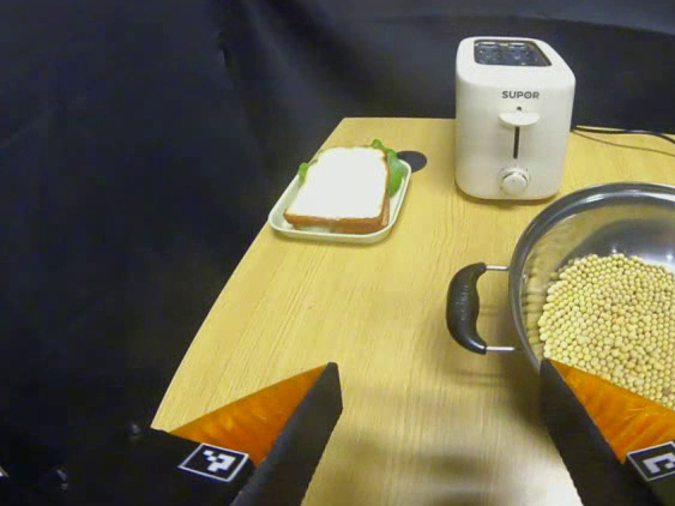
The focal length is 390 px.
Q1. Is point (168, 130) nearer the camera than point (673, 405), or is it the reverse?
Options: point (673, 405) | point (168, 130)
A1. point (673, 405)

Q2. Of the two, point (202, 306) and point (351, 277), which one is farther back?
Options: point (202, 306) | point (351, 277)
A2. point (202, 306)

Q3. From the camera's viewpoint, is point (168, 64) closer in than point (632, 220)?
Options: No | Yes
A3. No

Q4. For this image, determine the depth of point (182, 192).
Options: 580mm | 280mm
A4. 580mm

Q5. I need the actual distance from point (632, 220) to point (351, 277), not the on-screen one.
Options: 255mm | 149mm | 87mm | 437mm
A5. 255mm

